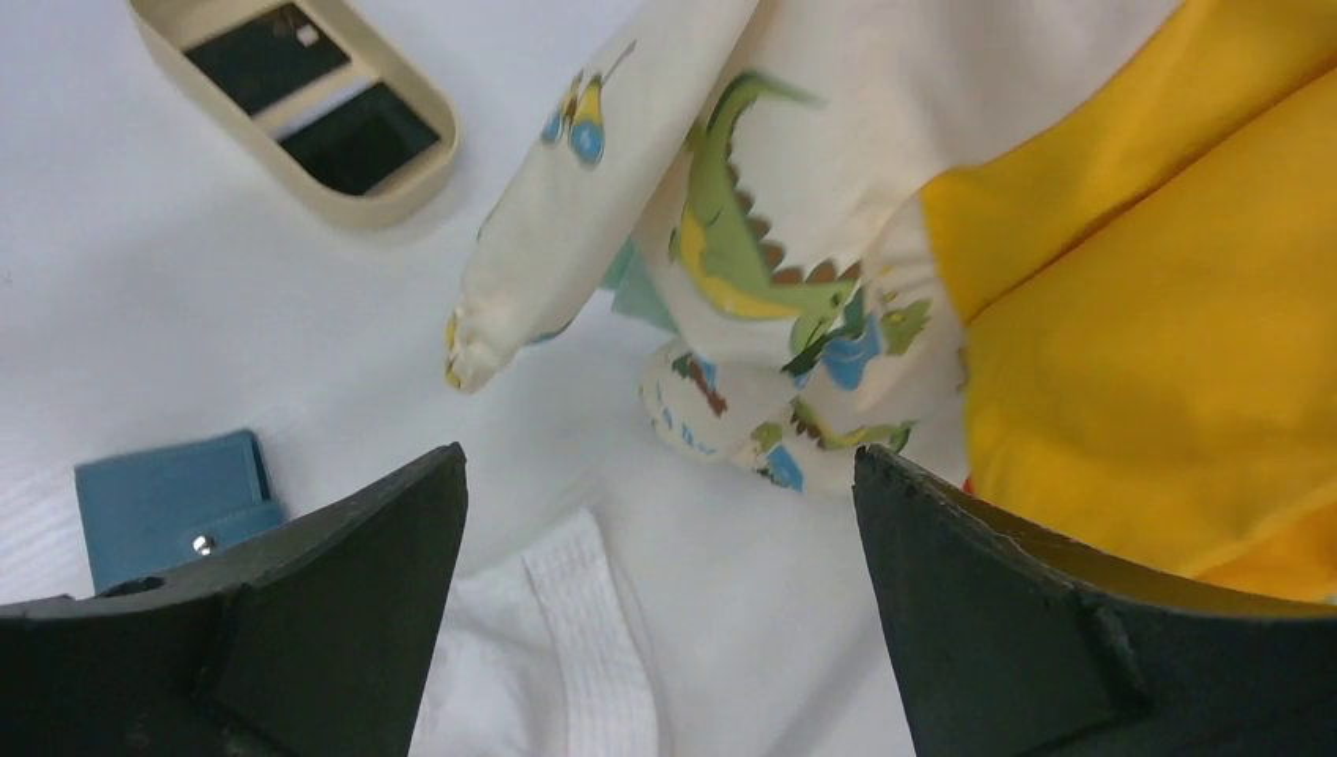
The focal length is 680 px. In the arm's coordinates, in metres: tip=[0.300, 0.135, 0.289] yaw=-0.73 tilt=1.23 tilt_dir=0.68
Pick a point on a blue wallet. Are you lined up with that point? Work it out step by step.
Blue wallet: at (178, 503)
Where the gripper would land if lowered straight down: (468, 544)
Error right in the picture: about -0.142 m
Error up in the picture: about 0.014 m
Picture right, in the arm's axes = (cos(yaw), sin(yaw)) = (cos(-0.73), sin(-0.73)) = (0.745, -0.667)
Picture up, in the arm's axes = (-sin(yaw), cos(yaw)) = (0.667, 0.745)
Move = error right * picture right + error up * picture up = -0.142 * (0.745, -0.667) + 0.014 * (0.667, 0.745) = (-0.096, 0.105) m
Target = tip + move = (0.300, 0.135) + (-0.096, 0.105) = (0.204, 0.240) m
Distance to move = sqrt((-0.096)^2 + 0.105^2) = 0.142 m
Lined up (within 0.02 m)? 0.142 >= 0.02, so no
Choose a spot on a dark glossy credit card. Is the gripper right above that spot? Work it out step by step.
Dark glossy credit card: at (271, 54)
Where the gripper would land if lowered straight down: (468, 544)
Error right in the picture: about -0.146 m
Error up in the picture: about 0.292 m
Picture right, in the arm's axes = (cos(yaw), sin(yaw)) = (cos(-0.73), sin(-0.73)) = (0.745, -0.667)
Picture up, in the arm's axes = (-sin(yaw), cos(yaw)) = (0.667, 0.745)
Move = error right * picture right + error up * picture up = -0.146 * (0.745, -0.667) + 0.292 * (0.667, 0.745) = (0.086, 0.315) m
Target = tip + move = (0.300, 0.135) + (0.086, 0.315) = (0.386, 0.450) m
Distance to move = sqrt(0.086^2 + 0.315^2) = 0.327 m
Lined up (within 0.02 m)? 0.327 >= 0.02, so no
